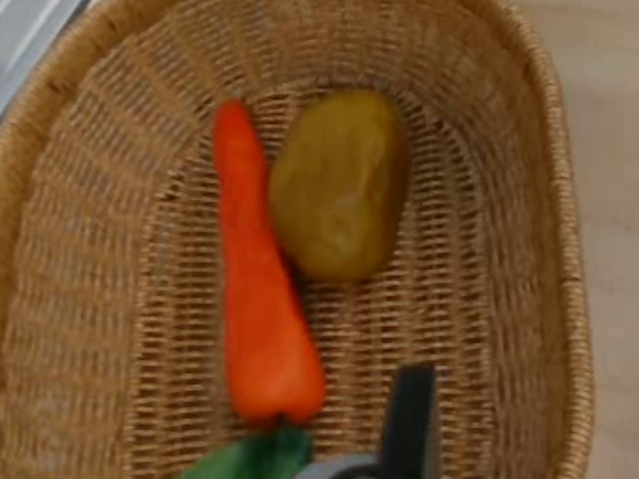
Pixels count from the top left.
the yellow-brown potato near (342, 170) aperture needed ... 6.2 cm
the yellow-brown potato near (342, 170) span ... 8.8 cm
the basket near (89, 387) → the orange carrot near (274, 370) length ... 9.6 cm
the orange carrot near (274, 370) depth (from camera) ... 48.7 cm
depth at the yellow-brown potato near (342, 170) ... 50.7 cm
